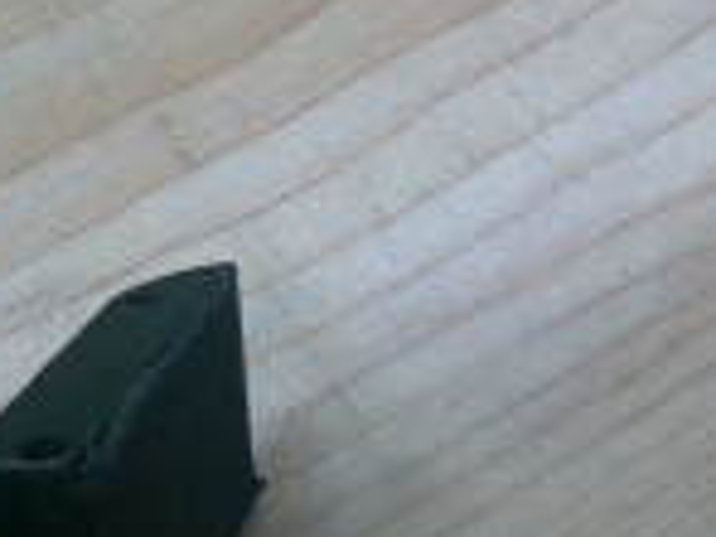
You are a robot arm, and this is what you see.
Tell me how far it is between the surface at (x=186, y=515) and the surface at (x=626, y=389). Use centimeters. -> 5.1
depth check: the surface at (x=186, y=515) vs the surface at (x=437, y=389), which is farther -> surface at (x=437, y=389)
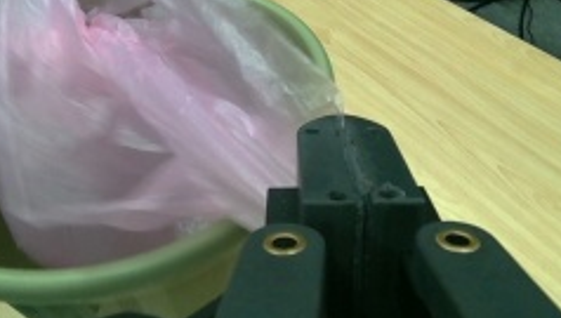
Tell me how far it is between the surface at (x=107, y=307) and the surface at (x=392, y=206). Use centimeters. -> 14.9
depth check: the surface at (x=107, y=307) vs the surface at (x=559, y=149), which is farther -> surface at (x=559, y=149)
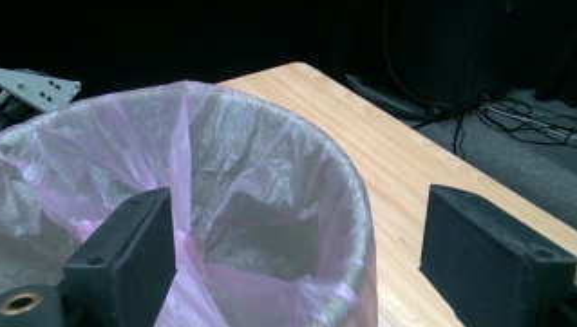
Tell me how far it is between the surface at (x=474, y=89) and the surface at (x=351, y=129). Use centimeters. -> 141.0
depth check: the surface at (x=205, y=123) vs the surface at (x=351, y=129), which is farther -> surface at (x=351, y=129)
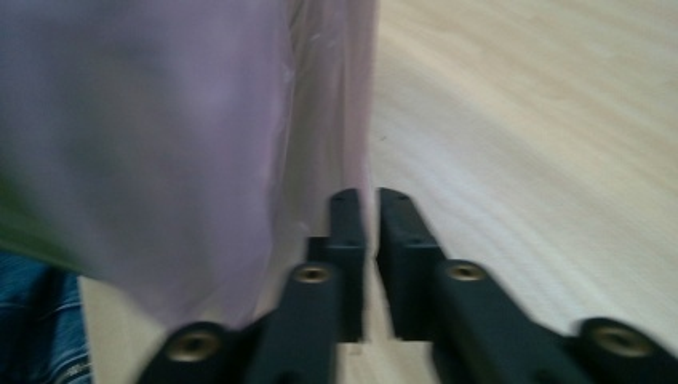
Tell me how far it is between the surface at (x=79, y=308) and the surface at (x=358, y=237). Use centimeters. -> 26.8
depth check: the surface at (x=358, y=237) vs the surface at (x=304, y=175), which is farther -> surface at (x=304, y=175)
